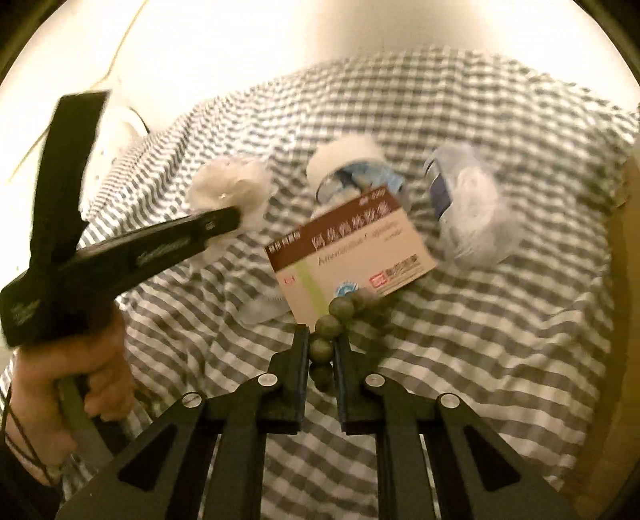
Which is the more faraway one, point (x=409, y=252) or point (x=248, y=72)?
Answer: Point (x=248, y=72)
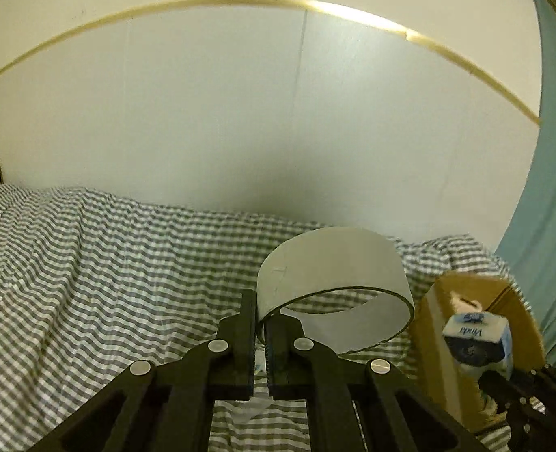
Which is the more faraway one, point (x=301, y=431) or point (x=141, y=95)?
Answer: Point (x=141, y=95)
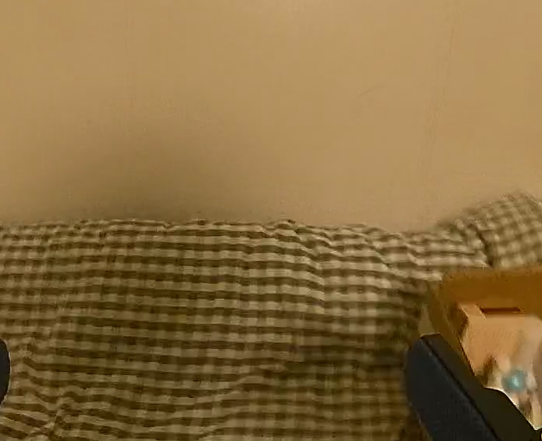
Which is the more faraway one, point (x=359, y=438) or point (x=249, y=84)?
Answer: Point (x=249, y=84)
